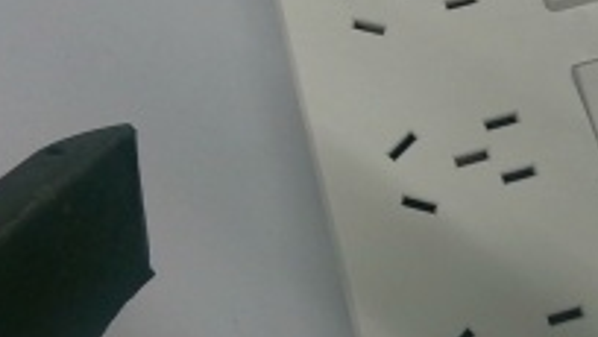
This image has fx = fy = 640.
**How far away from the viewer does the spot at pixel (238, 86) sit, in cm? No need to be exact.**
The depth is 18cm.

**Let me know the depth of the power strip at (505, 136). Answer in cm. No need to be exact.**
Roughly 14cm.

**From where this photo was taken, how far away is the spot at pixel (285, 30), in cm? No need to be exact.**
15cm from the camera.

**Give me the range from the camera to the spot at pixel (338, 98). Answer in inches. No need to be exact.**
Close to 6in.

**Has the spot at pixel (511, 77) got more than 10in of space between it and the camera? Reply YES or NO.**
NO

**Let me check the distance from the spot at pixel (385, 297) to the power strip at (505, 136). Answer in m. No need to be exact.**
Estimated: 0.04m.

